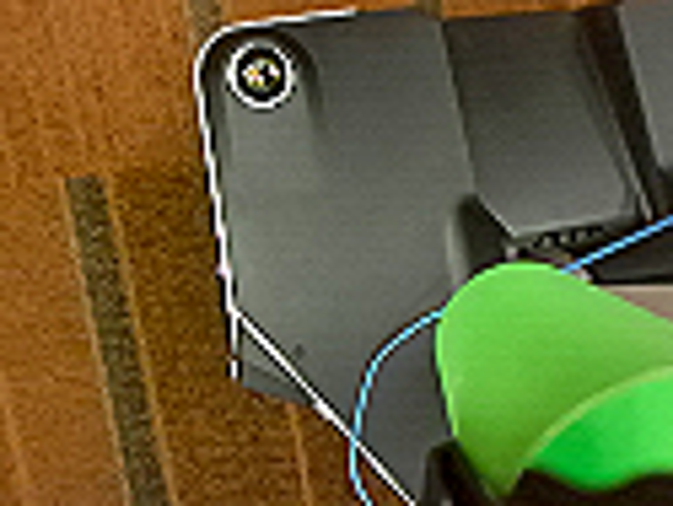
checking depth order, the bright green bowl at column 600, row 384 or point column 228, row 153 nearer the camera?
bright green bowl at column 600, row 384

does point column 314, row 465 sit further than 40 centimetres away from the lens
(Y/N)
Y.

